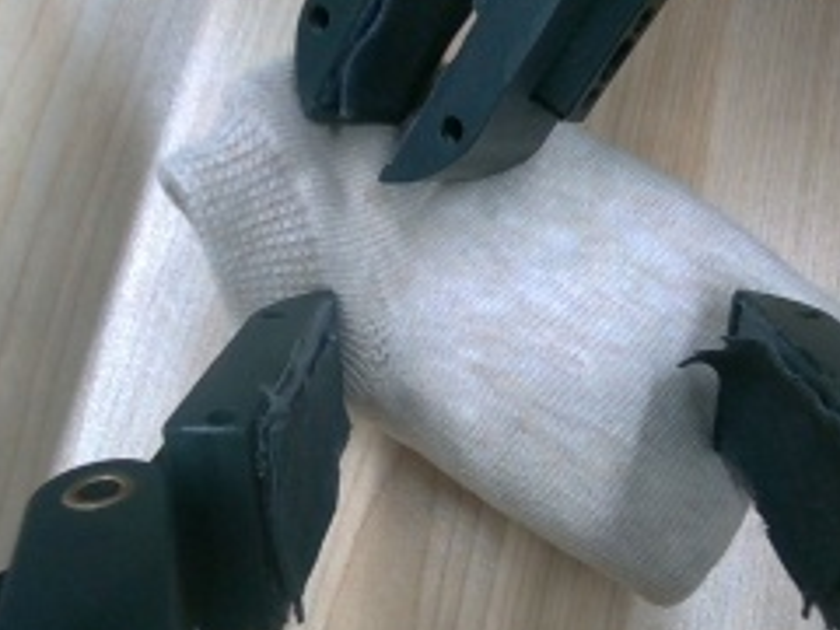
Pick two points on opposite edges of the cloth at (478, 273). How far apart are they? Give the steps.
Actual span ≈ 7.5 cm
Endpoints: (224, 105), (708, 427)
Span in the image = √((708 − 224)² + (427 − 105)²) = 581 px
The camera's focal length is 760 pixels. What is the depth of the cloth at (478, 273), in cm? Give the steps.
Depth = focal length × actual span ÷ span in the image = 760 × 7.5 ÷ 581 = 9.8 cm
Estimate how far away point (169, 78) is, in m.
0.133
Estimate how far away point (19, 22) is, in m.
0.132
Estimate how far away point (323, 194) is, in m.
0.099
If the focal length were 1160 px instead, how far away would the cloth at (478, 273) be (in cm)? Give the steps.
Depth = focal length × actual span ÷ span in the image = 1160 × 7.5 ÷ 581 = 15.0 cm
